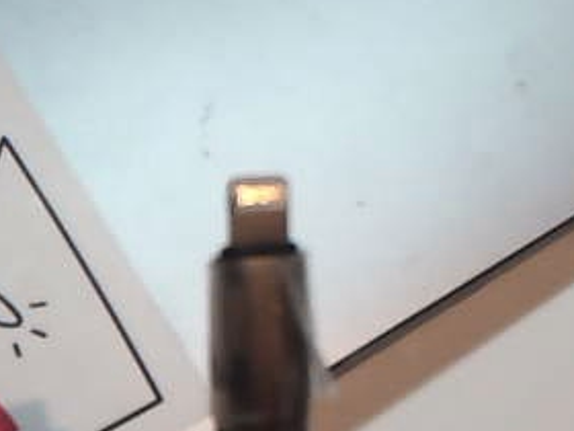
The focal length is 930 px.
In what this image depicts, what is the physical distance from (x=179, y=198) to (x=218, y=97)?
0.026 m

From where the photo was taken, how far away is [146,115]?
0.626ft

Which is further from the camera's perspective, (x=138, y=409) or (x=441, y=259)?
(x=441, y=259)

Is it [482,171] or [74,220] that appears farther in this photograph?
[482,171]

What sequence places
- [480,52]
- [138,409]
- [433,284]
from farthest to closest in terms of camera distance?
[480,52] > [433,284] > [138,409]

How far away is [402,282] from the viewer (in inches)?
7.37

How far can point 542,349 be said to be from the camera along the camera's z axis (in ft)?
0.691

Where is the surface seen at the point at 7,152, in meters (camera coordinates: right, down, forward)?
(-0.052, -0.012, 0.179)

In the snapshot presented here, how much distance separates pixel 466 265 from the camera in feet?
0.634

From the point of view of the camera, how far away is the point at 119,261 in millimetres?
174

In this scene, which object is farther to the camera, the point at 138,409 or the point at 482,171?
the point at 482,171

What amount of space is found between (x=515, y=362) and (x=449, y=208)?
39mm

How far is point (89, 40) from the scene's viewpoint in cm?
19.7

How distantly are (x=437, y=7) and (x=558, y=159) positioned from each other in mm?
49

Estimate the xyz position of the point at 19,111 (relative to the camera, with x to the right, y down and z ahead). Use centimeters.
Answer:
(-5.1, -2.0, 18.4)

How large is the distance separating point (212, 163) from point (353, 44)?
49 mm

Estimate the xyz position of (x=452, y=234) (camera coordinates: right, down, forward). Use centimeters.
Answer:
(3.5, 0.4, 19.6)

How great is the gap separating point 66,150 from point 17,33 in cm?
2.9

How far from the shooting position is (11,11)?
0.196m

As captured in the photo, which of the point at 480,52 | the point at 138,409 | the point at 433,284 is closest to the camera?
the point at 138,409

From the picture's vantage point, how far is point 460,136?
0.209 meters

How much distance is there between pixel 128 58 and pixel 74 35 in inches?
0.46

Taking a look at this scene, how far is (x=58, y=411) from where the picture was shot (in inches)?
6.24
